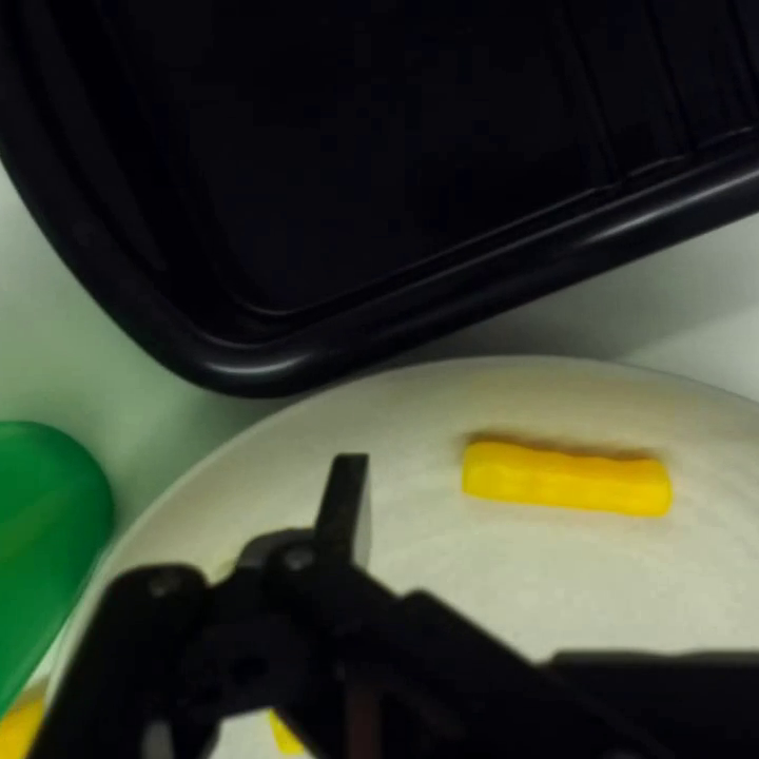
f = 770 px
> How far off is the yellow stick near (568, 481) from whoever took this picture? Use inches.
7.8 inches
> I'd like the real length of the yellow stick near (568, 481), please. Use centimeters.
5.3 centimeters
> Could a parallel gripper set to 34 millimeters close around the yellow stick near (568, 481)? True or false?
true
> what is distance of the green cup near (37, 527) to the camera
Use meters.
0.179 meters
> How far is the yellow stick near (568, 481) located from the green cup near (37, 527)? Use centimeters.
12.8 centimeters
